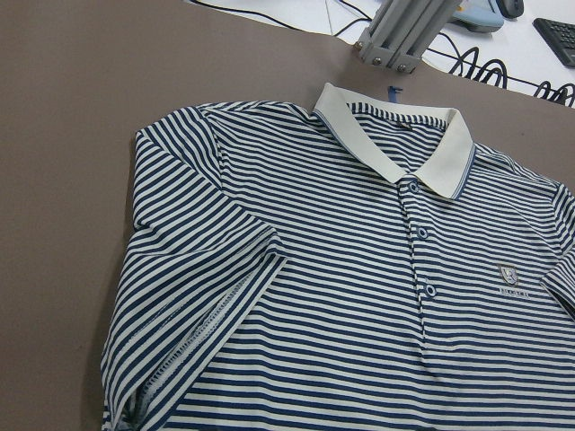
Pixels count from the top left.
[request] Find the distance between the spot at (493, 124) and the spot at (243, 337). I need it in mm. Answer in a sentence.
[reply] In the real scene, the spot at (493, 124) and the spot at (243, 337) are separated by 401 mm, point to point.
[request] What distance is the spot at (493, 124) from the camera at in mm? Answer in a sentence.
[reply] The camera's distance to the spot at (493, 124) comes out to 494 mm.
[request] Distance of the spot at (561, 168) from the lens in mm? Answer in a sentence.
[reply] The depth of the spot at (561, 168) is 498 mm.
[request] distance camera the spot at (143, 333)
I need it in mm. Answer in a sentence.
[reply] From the lens, the spot at (143, 333) is about 229 mm away.
[request] From where this photo was taken, how far away is the spot at (82, 255) in mm? Answer in a sentence.
[reply] From where the picture was taken, the spot at (82, 255) is about 262 mm away.
[request] Less than 120 mm between the lens and the spot at (243, 337)?
[reply] nope
[request] What distance is there between the spot at (82, 255) and the spot at (41, 161) in mm? Answer in a sentence.
[reply] As the crow flies, the spot at (82, 255) to the spot at (41, 161) is 75 mm.
